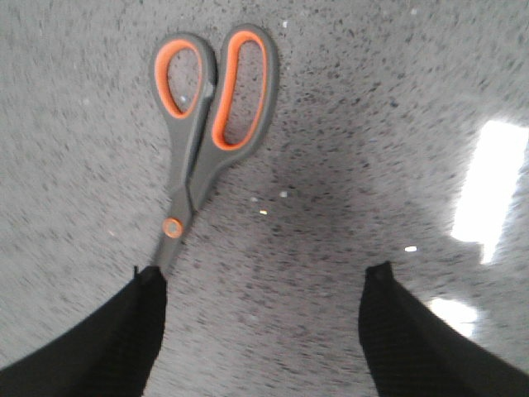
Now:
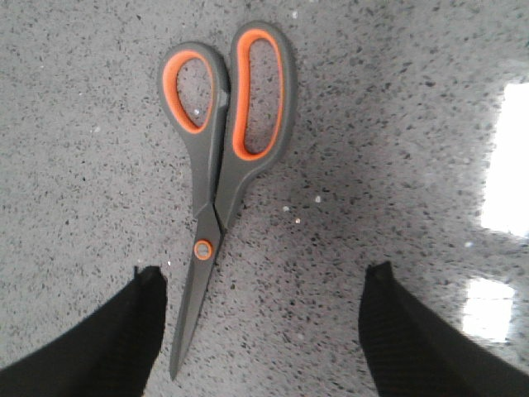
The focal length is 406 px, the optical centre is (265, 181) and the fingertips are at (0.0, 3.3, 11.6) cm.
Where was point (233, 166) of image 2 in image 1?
[209, 153]
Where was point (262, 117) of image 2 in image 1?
[242, 113]
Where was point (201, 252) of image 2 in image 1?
[170, 230]
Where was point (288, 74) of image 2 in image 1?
[271, 76]
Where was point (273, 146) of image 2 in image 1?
[248, 140]
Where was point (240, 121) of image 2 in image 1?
[221, 113]
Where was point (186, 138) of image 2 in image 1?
[169, 122]
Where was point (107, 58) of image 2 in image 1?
[105, 35]
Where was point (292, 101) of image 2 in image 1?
[271, 101]
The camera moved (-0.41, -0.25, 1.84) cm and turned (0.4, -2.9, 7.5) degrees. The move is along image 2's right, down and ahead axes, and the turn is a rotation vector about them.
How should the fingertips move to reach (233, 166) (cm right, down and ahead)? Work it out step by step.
Match in image 1: (209, 153)
Lens distortion: small
With the camera's turn undone = (209, 153) rotated by (-0.4, 2.9, -7.5) degrees = (227, 162)
Shift in x = 227 - 233 = -6 px, too small to triangulate
Depth ≈ 21.0 cm
Right of the camera = (x - centre x) * depth / focal length = (233 - 265) * 21.0 / 406 = -1.7 cm
Down from the camera = (y - centre y) * depth / focal length = (166 - 181) * 21.0 / 406 = -0.8 cm
From the fingertips = (right, down, depth) - fingertips = (-1.7, -0.8, 21.0) - (0.0, 3.3, 11.6) = (-1.7, -4.1, 9.4) cm
Is that point where the fingertips would close? no
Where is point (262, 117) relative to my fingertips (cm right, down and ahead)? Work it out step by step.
Match in image 1: (242, 113)
Lens distortion: small
With the camera's turn undone = (242, 113) rotated by (-0.4, 2.9, -7.5) degrees = (254, 118)
Shift in x = 254 - 262 = -8 px, too small to triangulate
Depth ≈ 21.6 cm
Right of the camera = (x - centre x) * depth / focal length = (262 - 265) * 21.6 / 406 = -0.2 cm
Down from the camera = (y - centre y) * depth / focal length = (117 - 181) * 21.6 / 406 = -3.4 cm
From the fingertips = (right, down, depth) - fingertips = (-0.2, -3.4, 21.6) - (0.0, 3.3, 11.6) = (-0.2, -6.7, 10.0) cm
Is that point where the fingertips would close? no
